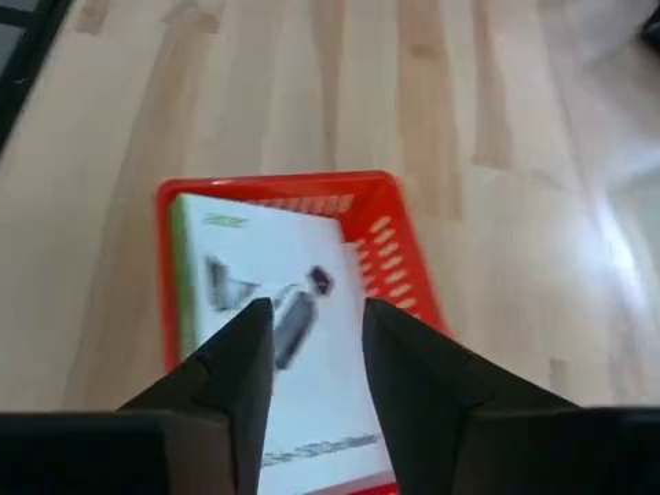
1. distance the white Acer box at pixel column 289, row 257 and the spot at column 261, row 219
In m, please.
0.022 meters
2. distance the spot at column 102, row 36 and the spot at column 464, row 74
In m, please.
0.259 meters
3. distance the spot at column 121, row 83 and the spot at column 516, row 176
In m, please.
0.266 meters
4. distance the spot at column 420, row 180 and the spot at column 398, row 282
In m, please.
0.103 meters
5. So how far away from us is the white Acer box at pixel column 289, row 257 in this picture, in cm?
20.6 centimeters
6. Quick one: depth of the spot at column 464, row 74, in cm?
35.2 centimeters
